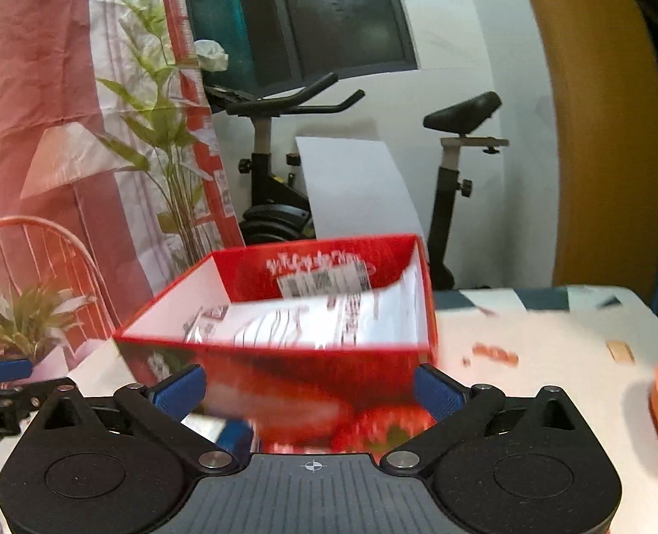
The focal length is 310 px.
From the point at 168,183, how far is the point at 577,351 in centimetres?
87.8

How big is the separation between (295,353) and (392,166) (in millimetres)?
962

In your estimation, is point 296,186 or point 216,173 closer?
point 216,173

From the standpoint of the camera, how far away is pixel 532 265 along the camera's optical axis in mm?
815

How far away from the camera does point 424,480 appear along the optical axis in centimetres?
4.9

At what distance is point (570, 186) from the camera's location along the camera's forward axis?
1.644ft

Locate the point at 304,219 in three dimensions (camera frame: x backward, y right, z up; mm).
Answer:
(-1023, -77, 155)

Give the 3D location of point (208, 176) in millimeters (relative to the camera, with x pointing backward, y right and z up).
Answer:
(-850, -341, 266)

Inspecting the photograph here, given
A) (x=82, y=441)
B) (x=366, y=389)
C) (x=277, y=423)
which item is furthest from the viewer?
(x=277, y=423)

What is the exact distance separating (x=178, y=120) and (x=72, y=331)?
1.929 feet

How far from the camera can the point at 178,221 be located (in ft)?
2.43

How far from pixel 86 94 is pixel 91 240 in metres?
0.32

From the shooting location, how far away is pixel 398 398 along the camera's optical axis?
0.710ft

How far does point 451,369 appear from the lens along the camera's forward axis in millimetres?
344

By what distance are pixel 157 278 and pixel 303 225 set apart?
0.50 m

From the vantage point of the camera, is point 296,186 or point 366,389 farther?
point 296,186

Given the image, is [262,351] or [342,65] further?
[342,65]

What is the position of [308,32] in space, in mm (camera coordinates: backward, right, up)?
(-1141, -70, 1053)

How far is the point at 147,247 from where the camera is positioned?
0.65 metres

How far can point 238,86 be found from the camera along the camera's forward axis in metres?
1.32

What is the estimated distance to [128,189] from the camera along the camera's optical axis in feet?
1.93

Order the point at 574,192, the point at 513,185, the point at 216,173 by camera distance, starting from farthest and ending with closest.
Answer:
the point at 513,185, the point at 216,173, the point at 574,192

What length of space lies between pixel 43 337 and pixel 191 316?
0.31 meters
